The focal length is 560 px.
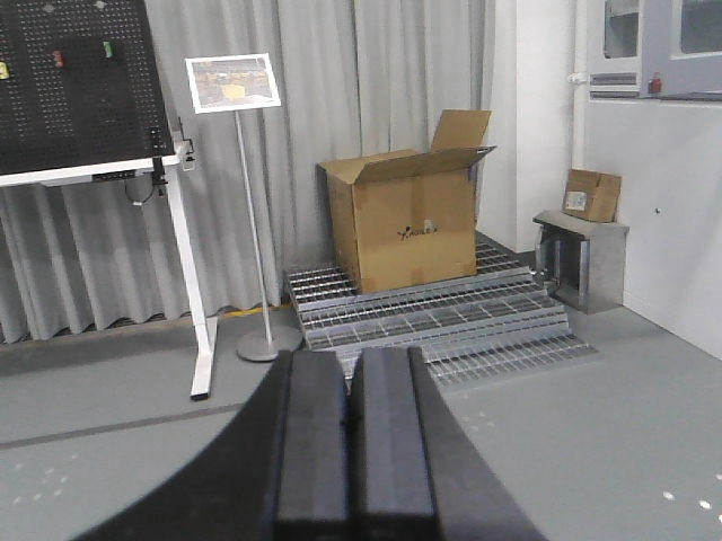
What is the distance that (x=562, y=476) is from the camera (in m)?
1.429

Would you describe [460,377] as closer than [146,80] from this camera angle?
No

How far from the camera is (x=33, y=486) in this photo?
1563mm

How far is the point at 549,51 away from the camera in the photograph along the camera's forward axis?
8.219ft

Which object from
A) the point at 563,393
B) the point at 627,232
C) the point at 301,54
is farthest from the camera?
the point at 301,54

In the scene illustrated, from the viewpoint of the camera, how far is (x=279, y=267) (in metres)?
2.603

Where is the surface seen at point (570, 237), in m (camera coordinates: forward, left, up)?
(2.295, -0.912, 0.031)

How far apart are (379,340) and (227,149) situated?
1.098 meters

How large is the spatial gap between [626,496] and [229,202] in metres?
1.829

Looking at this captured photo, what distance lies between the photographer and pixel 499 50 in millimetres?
2559

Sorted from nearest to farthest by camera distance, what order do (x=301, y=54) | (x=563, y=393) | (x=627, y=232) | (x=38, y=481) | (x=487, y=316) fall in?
(x=38, y=481) < (x=563, y=393) < (x=487, y=316) < (x=627, y=232) < (x=301, y=54)

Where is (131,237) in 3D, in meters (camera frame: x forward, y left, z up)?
(2.419, 0.938, 0.033)

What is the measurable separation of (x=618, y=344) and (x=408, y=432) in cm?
220.5

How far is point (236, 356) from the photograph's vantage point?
7.190 ft

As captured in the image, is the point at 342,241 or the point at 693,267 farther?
the point at 342,241

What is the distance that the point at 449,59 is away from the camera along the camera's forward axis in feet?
8.237

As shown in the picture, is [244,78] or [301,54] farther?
[301,54]

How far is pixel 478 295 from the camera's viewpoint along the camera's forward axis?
2188mm

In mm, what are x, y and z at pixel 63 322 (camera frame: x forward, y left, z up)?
(2481, 1260, -347)

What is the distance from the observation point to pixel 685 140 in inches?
74.38

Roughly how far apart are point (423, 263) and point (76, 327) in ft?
5.057

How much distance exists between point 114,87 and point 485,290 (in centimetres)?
151.0

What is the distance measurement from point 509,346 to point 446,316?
25.0cm
